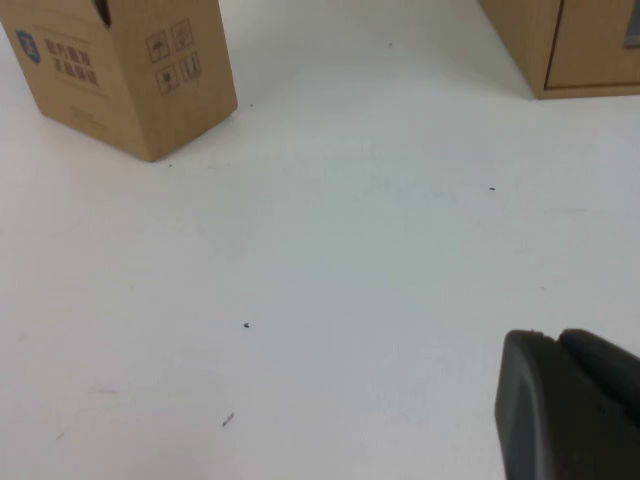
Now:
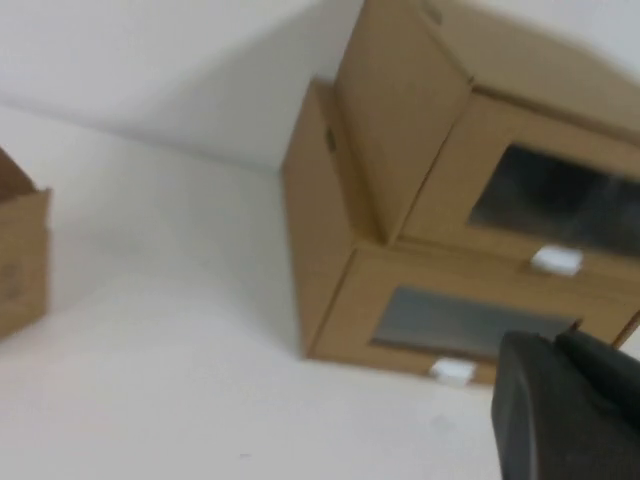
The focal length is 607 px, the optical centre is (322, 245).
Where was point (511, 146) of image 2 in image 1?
out of view
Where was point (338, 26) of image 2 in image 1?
out of view
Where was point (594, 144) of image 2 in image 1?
out of view
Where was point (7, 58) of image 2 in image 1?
out of view
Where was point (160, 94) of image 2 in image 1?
out of view
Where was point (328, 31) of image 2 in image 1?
out of view
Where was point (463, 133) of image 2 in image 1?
out of view
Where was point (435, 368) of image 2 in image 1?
out of view
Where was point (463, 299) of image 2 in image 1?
out of view
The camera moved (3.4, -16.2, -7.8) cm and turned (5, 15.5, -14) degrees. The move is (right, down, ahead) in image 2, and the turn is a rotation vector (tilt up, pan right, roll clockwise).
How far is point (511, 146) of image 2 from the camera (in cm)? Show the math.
Match in image 1: out of view, so can't triangulate
Depth by eye: about 45.8 cm
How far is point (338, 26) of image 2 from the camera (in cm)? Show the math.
Match in image 1: out of view, so can't triangulate
Depth by eye: about 72.8 cm
